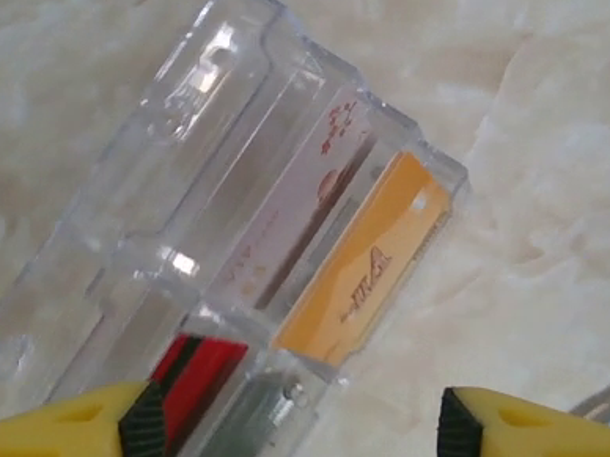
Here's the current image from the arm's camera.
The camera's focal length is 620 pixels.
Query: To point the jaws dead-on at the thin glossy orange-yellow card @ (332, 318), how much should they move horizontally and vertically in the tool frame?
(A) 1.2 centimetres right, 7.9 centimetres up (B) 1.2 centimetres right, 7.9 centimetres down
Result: B
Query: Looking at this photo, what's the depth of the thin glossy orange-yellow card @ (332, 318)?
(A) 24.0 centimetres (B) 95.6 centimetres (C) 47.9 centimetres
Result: A
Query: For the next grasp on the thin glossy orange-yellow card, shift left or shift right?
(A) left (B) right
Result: B
